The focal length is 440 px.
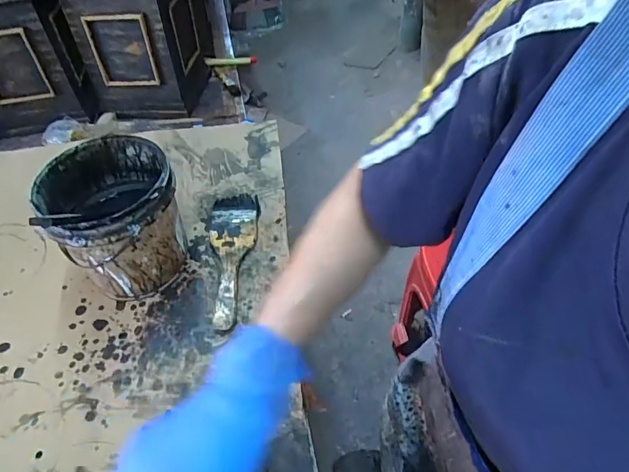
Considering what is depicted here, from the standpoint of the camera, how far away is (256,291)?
0.629 metres

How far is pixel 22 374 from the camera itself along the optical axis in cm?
55.3

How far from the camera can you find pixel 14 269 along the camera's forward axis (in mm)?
667

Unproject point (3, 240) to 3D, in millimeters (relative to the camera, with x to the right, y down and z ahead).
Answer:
(-525, 8, 710)

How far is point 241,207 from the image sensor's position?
2.402ft

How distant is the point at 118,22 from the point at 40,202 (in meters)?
0.440

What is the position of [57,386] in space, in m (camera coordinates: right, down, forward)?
(-0.328, 0.191, 0.540)

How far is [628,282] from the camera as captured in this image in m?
0.176

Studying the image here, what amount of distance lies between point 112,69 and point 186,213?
1.280 feet

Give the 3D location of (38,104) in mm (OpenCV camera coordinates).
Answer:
(-579, -277, 889)

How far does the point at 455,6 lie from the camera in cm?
133.2

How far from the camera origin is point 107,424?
509 millimetres

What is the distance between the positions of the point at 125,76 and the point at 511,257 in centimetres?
89.7

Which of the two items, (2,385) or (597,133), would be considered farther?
(2,385)

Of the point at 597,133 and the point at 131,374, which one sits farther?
the point at 131,374

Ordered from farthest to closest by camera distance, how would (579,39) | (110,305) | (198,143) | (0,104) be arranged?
1. (0,104)
2. (198,143)
3. (110,305)
4. (579,39)

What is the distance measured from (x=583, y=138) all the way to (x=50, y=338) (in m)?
0.645

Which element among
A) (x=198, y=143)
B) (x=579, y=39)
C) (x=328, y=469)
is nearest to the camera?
(x=579, y=39)

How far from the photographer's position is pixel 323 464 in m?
1.151

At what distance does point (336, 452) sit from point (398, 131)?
107.6 cm

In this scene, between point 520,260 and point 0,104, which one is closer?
point 520,260

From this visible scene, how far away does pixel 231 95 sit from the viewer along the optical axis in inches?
39.59

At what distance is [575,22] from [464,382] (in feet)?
0.559
